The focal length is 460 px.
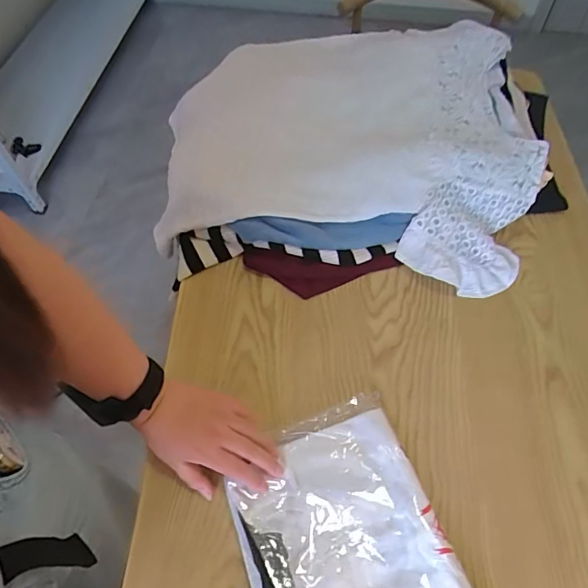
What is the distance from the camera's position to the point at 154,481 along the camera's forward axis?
484 mm

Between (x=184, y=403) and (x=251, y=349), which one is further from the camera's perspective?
(x=251, y=349)

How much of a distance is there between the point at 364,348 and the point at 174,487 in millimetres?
268

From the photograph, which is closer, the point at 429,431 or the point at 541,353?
the point at 429,431

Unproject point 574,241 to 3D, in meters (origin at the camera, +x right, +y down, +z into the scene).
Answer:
(0.408, -0.077, 0.669)

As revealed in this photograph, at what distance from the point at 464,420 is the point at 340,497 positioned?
0.164 metres

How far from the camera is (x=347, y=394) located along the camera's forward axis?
534 millimetres

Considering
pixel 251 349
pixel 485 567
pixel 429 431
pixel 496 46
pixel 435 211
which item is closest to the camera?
pixel 485 567

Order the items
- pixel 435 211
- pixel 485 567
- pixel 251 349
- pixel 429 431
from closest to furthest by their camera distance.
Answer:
pixel 485 567 < pixel 429 431 < pixel 251 349 < pixel 435 211

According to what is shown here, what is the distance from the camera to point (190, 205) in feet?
2.104

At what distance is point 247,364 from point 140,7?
78.86 inches

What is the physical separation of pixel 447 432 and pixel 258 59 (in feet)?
2.327

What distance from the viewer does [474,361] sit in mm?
554

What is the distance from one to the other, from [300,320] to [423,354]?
0.521 ft

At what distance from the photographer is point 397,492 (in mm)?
457

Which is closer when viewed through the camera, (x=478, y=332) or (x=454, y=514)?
(x=454, y=514)

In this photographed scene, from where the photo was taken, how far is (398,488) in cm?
45.9

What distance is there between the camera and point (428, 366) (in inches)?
21.74

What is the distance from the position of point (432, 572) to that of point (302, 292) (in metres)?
0.340

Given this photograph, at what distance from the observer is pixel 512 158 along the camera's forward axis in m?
0.659

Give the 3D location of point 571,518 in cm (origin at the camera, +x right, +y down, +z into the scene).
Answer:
(28.0, 22.7, 46.4)

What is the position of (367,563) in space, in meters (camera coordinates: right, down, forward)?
(0.069, 0.252, 0.431)

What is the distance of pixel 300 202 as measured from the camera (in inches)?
24.49
